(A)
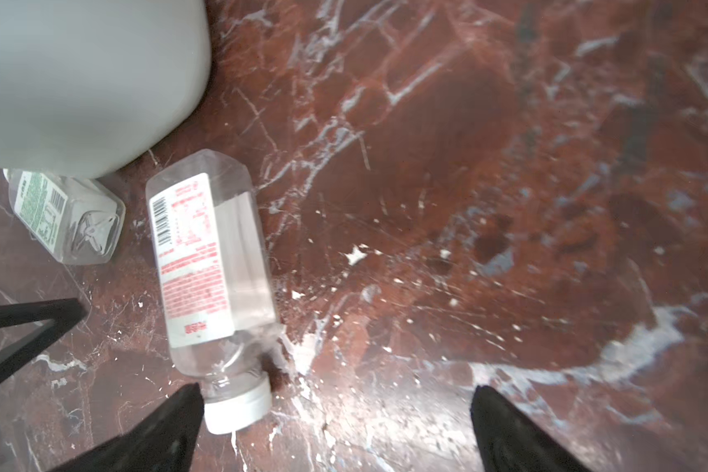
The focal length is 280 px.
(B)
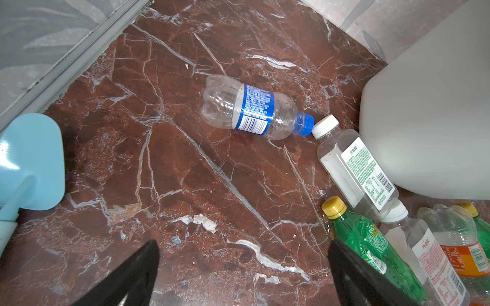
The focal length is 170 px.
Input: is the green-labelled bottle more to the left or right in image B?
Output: Right
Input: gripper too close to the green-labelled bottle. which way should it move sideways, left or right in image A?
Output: Right
